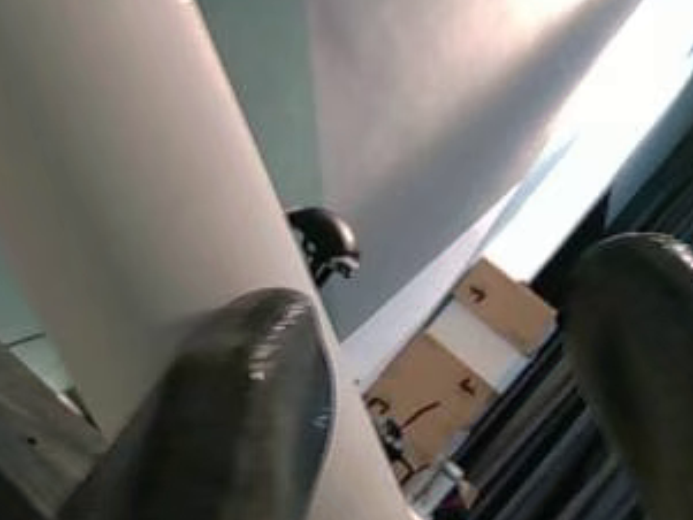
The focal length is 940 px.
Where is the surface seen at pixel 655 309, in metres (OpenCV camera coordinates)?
(0.028, 0.004, 0.086)

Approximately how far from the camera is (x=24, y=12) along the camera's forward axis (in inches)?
3.48

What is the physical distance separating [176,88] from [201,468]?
1.74 inches

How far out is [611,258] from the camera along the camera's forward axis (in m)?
0.096

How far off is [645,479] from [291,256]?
0.045 metres

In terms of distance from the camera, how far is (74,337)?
10.1 cm

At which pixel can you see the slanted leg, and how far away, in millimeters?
(17,35), 89 millimeters

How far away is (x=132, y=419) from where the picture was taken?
76 mm

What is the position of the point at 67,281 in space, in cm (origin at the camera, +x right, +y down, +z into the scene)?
(-2.8, 0.2, 9.8)

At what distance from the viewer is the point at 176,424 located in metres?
0.072

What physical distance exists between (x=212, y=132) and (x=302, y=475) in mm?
40

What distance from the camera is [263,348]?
8.1 cm

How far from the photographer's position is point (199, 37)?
0.335 ft

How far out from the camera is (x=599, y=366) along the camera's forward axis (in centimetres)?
9.5
